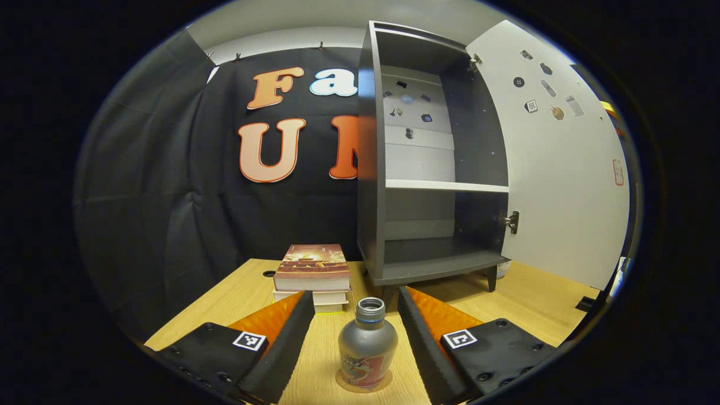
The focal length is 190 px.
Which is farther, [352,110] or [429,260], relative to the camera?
[352,110]

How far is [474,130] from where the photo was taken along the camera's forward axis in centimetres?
50.8

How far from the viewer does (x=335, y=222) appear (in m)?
0.74

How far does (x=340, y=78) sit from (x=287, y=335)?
1022 millimetres

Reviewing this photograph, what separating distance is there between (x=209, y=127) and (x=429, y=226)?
1099 millimetres

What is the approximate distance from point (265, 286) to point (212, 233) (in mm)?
470

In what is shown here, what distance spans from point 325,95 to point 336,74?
0.19 m

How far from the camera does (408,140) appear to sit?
2.014 feet

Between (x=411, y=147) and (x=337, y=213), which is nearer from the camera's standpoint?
(x=411, y=147)

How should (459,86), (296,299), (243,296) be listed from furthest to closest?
1. (459,86)
2. (243,296)
3. (296,299)

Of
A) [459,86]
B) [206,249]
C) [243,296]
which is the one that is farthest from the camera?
[206,249]

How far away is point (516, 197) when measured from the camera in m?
0.35

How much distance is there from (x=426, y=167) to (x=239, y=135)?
80.2 cm

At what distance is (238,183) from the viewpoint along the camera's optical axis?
0.70 metres

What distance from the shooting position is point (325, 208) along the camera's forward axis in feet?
2.40

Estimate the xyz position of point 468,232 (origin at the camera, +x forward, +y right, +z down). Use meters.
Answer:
(0.560, 0.368, 0.115)

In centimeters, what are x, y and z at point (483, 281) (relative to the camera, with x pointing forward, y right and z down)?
(47.3, 40.8, 29.4)

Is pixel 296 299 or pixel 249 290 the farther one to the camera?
pixel 249 290

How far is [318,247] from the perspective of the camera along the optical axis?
0.58 meters

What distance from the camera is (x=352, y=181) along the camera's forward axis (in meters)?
0.72

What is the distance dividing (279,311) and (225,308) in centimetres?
40.8

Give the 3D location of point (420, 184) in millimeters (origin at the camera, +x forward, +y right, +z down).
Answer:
(337, 112, -39)

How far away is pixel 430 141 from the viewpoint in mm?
623
